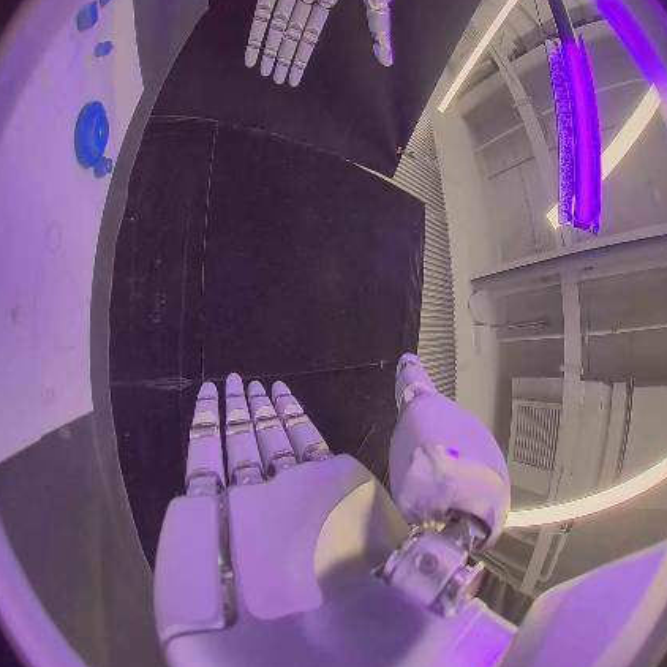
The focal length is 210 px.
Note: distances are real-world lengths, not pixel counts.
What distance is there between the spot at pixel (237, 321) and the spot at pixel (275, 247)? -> ~0.275 m.
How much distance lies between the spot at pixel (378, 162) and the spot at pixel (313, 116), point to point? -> ~0.424 m.
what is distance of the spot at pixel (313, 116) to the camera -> ~0.748 m.
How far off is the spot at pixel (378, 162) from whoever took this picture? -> ~1.009 m.
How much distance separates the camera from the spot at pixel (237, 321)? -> ~0.755 m.
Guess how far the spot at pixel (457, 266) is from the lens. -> ~1.556 m.
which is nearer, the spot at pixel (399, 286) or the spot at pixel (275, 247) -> The spot at pixel (275, 247).
